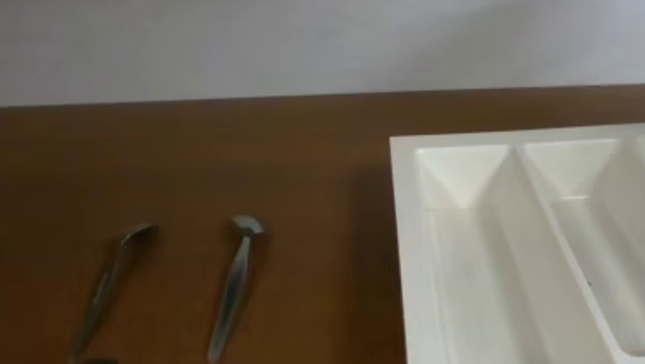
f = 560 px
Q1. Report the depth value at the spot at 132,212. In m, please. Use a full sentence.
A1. The estimated depth of the spot at 132,212 from the camera is 0.464 metres.

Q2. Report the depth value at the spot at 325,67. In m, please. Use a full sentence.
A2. The estimated depth of the spot at 325,67 from the camera is 0.613 metres.

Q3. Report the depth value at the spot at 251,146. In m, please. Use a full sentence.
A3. The estimated depth of the spot at 251,146 from the camera is 0.539 metres.

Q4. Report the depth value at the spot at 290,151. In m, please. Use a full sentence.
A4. The estimated depth of the spot at 290,151 from the camera is 0.524 metres.

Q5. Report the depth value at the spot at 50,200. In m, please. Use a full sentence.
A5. The estimated depth of the spot at 50,200 from the camera is 0.493 metres.

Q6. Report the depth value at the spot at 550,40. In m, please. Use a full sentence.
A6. The estimated depth of the spot at 550,40 from the camera is 0.568 metres.

